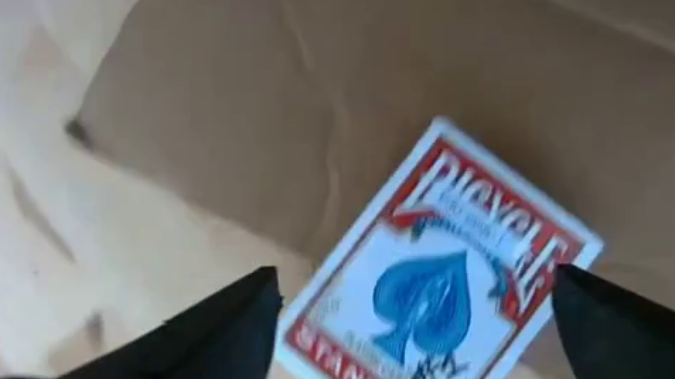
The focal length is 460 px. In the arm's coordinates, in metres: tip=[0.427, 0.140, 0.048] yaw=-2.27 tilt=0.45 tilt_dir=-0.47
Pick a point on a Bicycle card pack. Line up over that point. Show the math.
Bicycle card pack: pixel (439, 289)
Going straight down, the gripper lands at: (434, 278)
Gap right in the image ~ 0.001 m
Gap up in the image ~ -0.003 m
Image right, in the arm's axes = (cos(yaw), sin(yaw)) = (cos(-2.27), sin(-2.27)) = (-0.644, -0.765)
Image up, in the arm's axes = (-sin(yaw), cos(yaw)) = (0.765, -0.644)
Move = gap right * image right + gap up * image up = 0.001 * (-0.644, -0.765) + (-0.003) * (0.765, -0.644) = (-0.003, 0.001) m
Goal = tip + move = (0.427, 0.140) + (-0.003, 0.001) = (0.424, 0.141) m
Distance to move = sqrt((-0.003)**2 + 0.001**2) = 0.003 m
Lined up before moving (within 0.02 m)? 0.003 < 0.02, so yes
